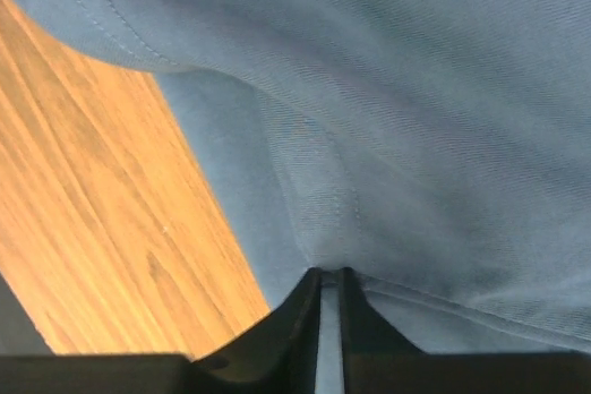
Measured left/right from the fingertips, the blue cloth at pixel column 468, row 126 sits 1.4 in right.
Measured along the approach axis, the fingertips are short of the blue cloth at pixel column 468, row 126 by 0.3 in.
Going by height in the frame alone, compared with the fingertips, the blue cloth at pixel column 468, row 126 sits higher.
